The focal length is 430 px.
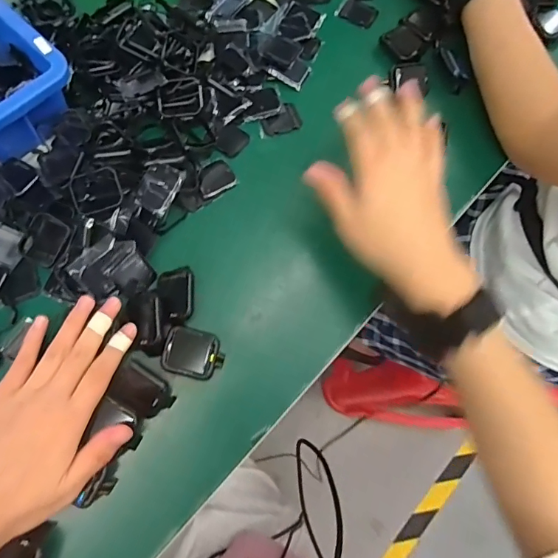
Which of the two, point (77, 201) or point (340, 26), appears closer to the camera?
point (77, 201)

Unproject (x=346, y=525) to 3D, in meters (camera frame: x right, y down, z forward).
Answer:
(0.142, 0.554, 1.080)

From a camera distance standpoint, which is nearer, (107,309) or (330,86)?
(107,309)

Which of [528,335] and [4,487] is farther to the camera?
[528,335]

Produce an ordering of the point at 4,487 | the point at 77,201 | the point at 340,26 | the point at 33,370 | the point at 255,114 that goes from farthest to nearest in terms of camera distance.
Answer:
the point at 340,26, the point at 255,114, the point at 77,201, the point at 33,370, the point at 4,487

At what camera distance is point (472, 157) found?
0.460 metres

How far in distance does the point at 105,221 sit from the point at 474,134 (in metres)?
0.385

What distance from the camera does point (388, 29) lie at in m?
0.475

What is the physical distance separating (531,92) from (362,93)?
0.164 m

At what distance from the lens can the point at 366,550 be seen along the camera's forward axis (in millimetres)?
1065

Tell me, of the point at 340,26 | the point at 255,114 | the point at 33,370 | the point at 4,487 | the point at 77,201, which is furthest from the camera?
the point at 340,26

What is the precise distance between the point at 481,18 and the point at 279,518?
0.578m

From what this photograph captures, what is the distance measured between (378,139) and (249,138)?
5.22 inches

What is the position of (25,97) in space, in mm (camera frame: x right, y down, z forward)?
(-210, -151, 312)

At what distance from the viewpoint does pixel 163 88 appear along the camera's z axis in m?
0.390

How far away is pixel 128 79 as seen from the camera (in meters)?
0.376

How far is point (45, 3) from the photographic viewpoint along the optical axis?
1.336 ft

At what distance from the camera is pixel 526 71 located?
0.408 metres

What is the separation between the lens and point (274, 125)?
1.392ft

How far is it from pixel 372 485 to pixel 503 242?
29.91 inches

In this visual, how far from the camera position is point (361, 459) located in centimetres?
109.5

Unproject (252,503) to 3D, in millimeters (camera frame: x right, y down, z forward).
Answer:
(-36, 253, 524)

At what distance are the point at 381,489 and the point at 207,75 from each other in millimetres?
1010
